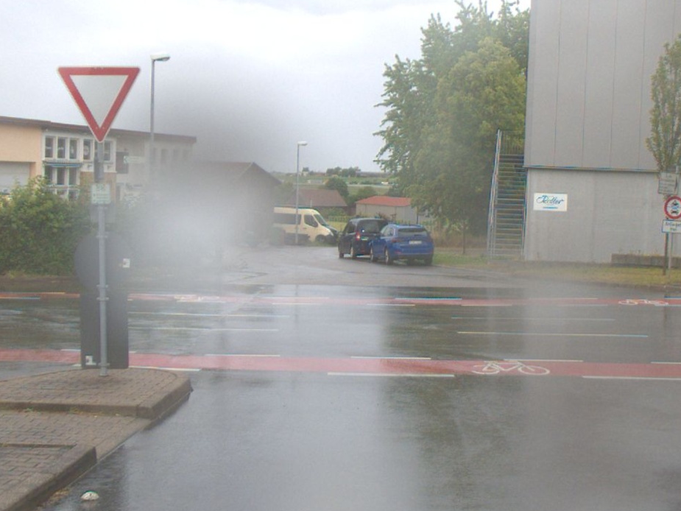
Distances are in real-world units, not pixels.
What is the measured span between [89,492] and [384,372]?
7622 mm

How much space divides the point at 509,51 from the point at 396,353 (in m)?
58.5

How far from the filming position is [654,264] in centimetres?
3784

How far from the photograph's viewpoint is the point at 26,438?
9.01 metres

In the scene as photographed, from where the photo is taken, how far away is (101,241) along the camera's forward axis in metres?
33.4

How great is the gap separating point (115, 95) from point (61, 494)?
5.60 metres

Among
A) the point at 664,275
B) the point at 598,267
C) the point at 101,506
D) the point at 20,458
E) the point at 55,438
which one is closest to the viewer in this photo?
the point at 101,506

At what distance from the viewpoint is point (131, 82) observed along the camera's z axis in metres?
12.0

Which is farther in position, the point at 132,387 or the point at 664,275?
the point at 664,275

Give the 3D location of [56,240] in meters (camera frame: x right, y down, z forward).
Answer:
(-7.71, -0.40, 32.26)

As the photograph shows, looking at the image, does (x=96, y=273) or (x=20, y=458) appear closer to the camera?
(x=20, y=458)

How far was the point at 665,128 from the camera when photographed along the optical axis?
3452 centimetres

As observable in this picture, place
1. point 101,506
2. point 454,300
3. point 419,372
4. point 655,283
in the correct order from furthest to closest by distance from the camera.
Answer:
1. point 655,283
2. point 454,300
3. point 419,372
4. point 101,506

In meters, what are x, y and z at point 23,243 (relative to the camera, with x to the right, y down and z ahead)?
(-8.41, -0.31, 31.60)

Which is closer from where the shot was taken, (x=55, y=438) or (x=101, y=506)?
(x=101, y=506)

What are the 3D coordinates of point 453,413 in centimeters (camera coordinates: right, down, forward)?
(103, 138, 1090)

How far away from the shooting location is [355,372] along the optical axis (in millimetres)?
14340

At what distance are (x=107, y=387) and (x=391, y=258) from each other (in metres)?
34.2

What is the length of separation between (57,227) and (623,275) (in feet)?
51.2

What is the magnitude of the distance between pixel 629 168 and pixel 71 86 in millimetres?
33839

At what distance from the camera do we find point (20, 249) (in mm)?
31519

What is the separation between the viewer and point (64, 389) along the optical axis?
1149 cm

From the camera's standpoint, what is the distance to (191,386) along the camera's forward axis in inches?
475
